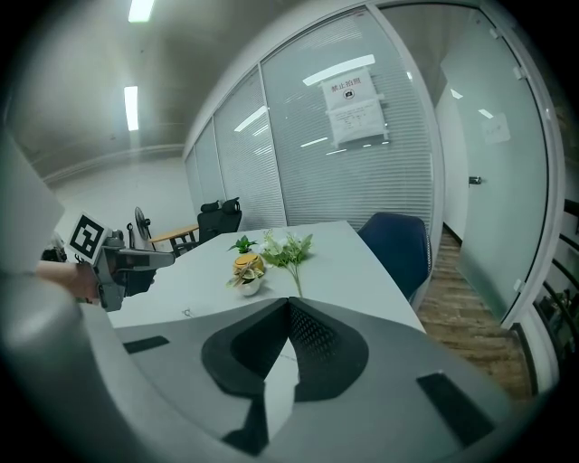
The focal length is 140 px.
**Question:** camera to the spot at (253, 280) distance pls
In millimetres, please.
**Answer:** 327

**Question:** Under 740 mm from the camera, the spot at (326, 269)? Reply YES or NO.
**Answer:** YES.

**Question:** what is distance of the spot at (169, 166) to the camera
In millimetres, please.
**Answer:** 2903

